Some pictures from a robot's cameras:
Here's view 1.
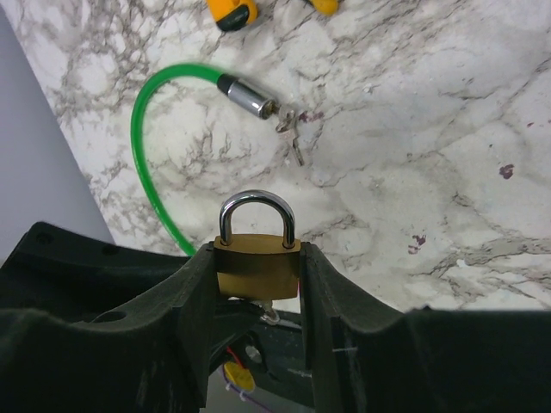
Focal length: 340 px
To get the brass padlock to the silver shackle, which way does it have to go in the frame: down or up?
Up.
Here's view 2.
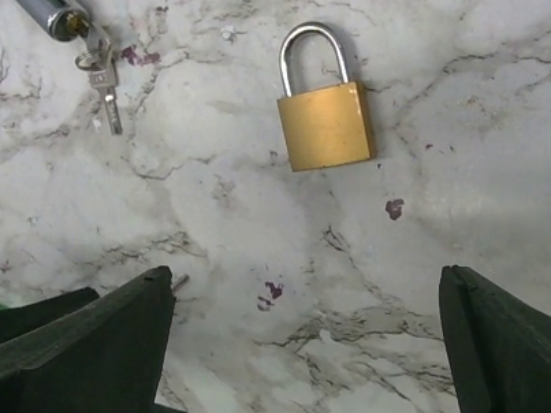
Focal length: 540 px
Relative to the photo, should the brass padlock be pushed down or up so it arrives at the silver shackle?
Up.
